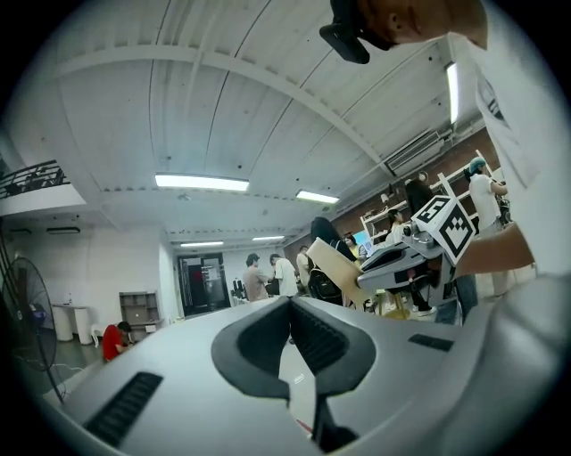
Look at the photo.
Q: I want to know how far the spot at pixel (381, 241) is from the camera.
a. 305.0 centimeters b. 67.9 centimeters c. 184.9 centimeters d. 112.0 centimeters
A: a. 305.0 centimeters
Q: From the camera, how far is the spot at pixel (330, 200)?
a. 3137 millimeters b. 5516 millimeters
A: a. 3137 millimeters
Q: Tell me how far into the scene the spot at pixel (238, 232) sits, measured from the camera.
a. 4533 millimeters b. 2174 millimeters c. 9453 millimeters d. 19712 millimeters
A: a. 4533 millimeters
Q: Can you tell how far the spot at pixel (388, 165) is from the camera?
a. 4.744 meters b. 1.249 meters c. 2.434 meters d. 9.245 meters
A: c. 2.434 meters
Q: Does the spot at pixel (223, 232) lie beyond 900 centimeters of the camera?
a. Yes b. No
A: b. No
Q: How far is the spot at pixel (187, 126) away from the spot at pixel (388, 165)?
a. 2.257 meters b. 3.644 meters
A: b. 3.644 meters
